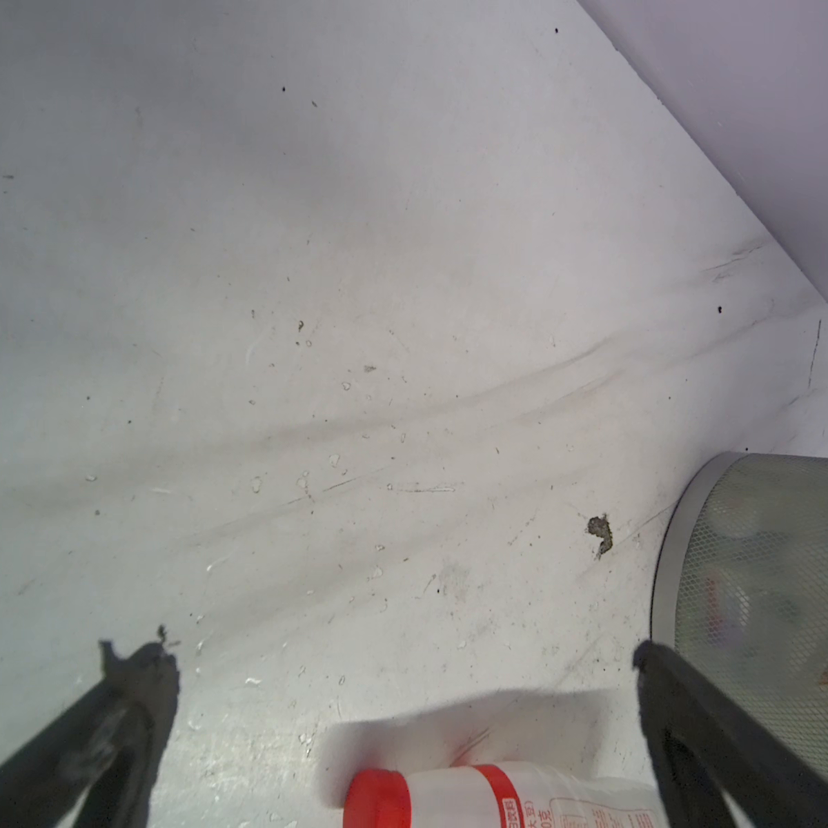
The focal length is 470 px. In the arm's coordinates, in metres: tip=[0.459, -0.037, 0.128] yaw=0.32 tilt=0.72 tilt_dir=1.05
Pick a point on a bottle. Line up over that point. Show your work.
Bottle: pixel (511, 795)
Spot straight below the gripper: (268, 542)
Gap right in the picture ≈ 0.103 m
Gap up in the picture ≈ -0.121 m
Picture right, in the arm's axes = (cos(yaw), sin(yaw)) = (cos(0.32), sin(0.32)) = (0.949, 0.315)
Picture up, in the arm's axes = (-sin(yaw), cos(yaw)) = (-0.315, 0.949)
Move = gap right · picture right + gap up · picture up = 0.103 · (0.949, 0.315) + (-0.121) · (-0.315, 0.949) = (0.136, -0.082) m
Target = tip + move = (0.459, -0.037) + (0.136, -0.082) = (0.595, -0.119) m
Length of the move = √(0.136² + (-0.082)²) = 0.159 m
Lined up to begin with (within 0.02 m)? 0.159 ≥ 0.02, so no
